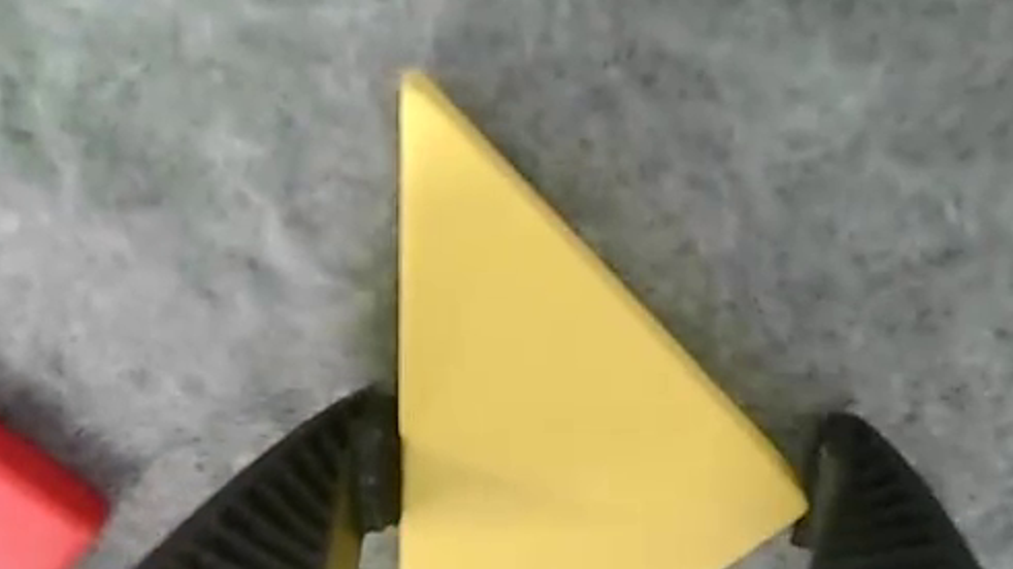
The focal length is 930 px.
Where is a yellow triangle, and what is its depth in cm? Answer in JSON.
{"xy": [584, 479], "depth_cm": 11.0}
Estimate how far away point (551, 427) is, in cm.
10.8
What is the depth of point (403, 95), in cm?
9.7
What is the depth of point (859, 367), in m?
0.111
